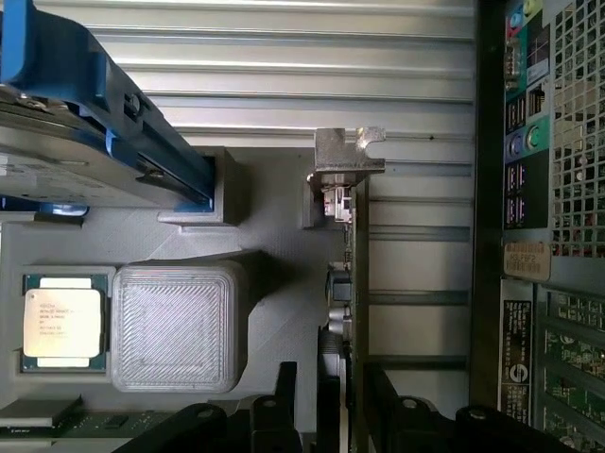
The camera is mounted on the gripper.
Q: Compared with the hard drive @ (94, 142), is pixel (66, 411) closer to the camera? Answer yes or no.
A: No
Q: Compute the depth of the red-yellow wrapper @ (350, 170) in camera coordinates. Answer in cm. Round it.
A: Not visible
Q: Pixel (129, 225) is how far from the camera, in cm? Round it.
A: 22 cm
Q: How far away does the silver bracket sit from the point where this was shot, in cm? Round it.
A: 10 cm
